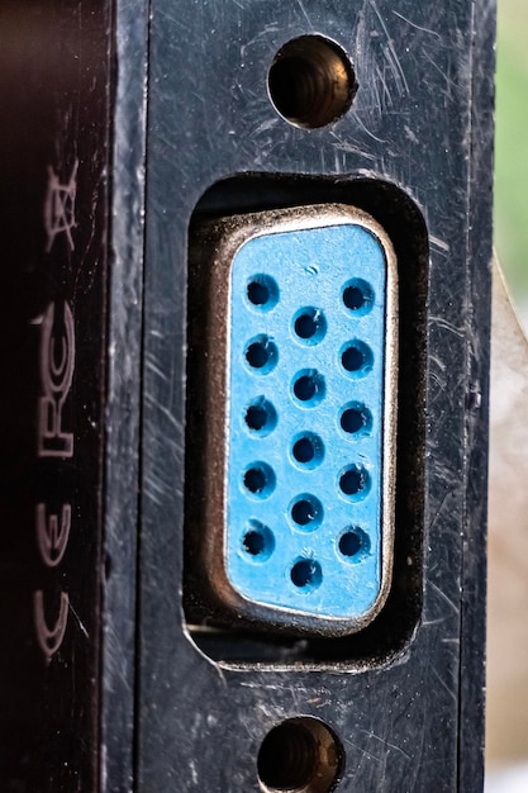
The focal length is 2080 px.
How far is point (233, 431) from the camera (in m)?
0.075
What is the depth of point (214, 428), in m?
0.075
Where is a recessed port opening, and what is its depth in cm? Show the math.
Location: (347, 422)
Edges: (309, 665), (332, 183)
Size in the image = √((332 - 309)² + (665 - 183)²) = 483 px
Physical size ≈ 1.8 cm
Distance from the camera = focal length · physical size / size in the image = 2080 · 1.8 / 483 = 7.8 cm
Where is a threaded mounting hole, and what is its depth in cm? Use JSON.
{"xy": [312, 81], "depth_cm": 7.8}
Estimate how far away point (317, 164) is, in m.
0.077
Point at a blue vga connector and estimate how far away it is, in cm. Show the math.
Location: (296, 417)
Edges: (296, 208), (296, 630)
Size in the image = 630 - 208 = 422 px
Physical size ≈ 1.5 cm
Distance from the camera = focal length · physical size / size in the image = 2080 · 1.5 / 422 = 7.4 cm
